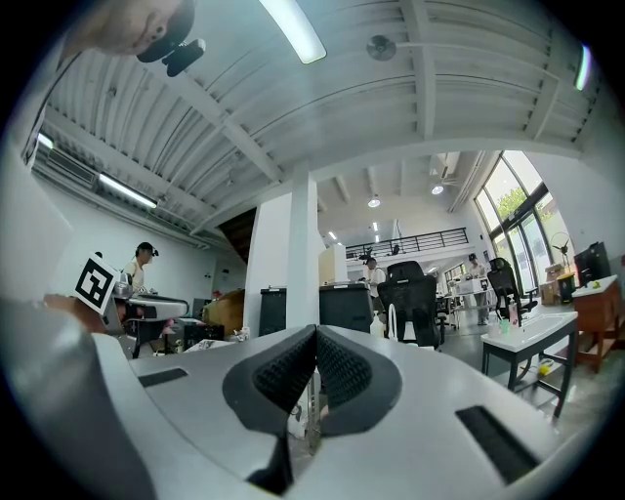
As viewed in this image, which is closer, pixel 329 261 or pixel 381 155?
pixel 381 155

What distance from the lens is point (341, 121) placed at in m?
1.292

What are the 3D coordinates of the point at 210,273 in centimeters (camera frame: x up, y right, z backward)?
(-63.6, -310.3, -377.3)

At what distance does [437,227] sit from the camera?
5.208m

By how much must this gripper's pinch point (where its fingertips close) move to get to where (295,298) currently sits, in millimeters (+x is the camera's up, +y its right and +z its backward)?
(-348, -172, -1136)

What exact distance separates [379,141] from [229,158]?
1917 millimetres

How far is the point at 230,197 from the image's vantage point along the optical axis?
230.3 cm

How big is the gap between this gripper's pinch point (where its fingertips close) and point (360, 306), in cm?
136.2

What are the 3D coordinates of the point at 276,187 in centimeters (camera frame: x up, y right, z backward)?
(91.3, -54.7, -192.3)

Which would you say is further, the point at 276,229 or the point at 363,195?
the point at 363,195

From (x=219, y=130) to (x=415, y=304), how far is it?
2645mm

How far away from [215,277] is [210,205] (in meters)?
2.272

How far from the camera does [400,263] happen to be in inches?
47.11

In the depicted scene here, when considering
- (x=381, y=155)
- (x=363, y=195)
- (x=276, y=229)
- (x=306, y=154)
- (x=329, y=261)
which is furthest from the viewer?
(x=363, y=195)

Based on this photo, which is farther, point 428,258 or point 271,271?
point 428,258

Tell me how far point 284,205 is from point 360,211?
458.4 centimetres

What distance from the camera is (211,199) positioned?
7.728 ft

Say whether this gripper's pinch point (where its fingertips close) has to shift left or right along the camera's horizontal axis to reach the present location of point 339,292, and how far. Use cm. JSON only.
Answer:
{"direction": "right", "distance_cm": 23.7}

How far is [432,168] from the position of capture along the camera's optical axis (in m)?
4.380

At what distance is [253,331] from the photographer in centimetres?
169.6

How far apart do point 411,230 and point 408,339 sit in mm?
5965

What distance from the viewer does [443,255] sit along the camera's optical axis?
4761mm

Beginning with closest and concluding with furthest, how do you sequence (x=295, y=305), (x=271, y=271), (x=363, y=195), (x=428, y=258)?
(x=295, y=305) < (x=271, y=271) < (x=428, y=258) < (x=363, y=195)

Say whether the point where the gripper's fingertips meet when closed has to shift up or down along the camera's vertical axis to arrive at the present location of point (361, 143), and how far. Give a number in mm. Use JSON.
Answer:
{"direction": "up", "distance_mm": 1378}

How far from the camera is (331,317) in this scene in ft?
4.467

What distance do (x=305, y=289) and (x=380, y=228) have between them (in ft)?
20.114

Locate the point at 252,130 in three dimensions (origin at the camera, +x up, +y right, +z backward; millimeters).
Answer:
(1407, -733, -1334)
